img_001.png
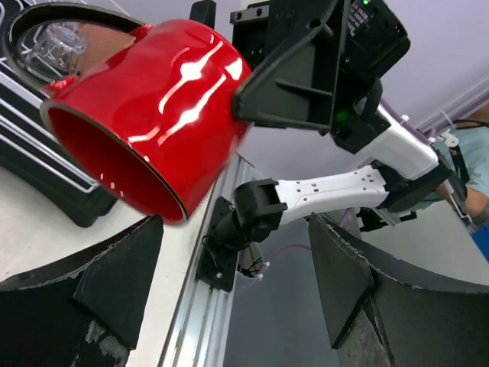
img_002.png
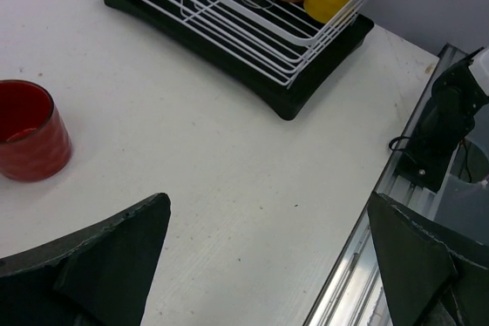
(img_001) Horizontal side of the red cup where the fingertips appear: right
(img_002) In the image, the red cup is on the left.
